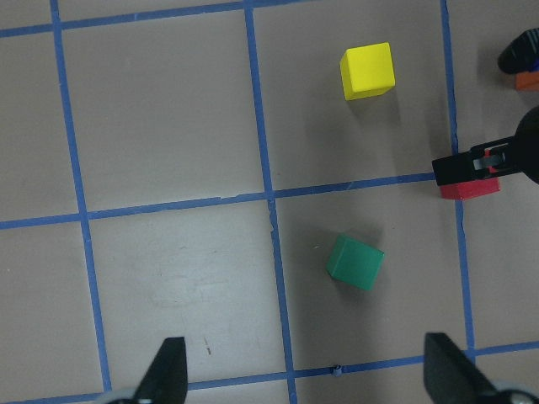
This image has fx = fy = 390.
<question>How far is the red block @ x=461, y=191 laterally from where the fingertips are? I need it in cm.</question>
<answer>right: 20.2 cm</answer>
<question>Hand frame: the red block @ x=461, y=191's up/down offset from the tool axis? I need it in cm.</question>
<answer>up: 3.8 cm</answer>
<question>What is the remaining forward travel for the fingers to reach the red block @ x=461, y=191? I need it in cm.</question>
<answer>29.5 cm</answer>
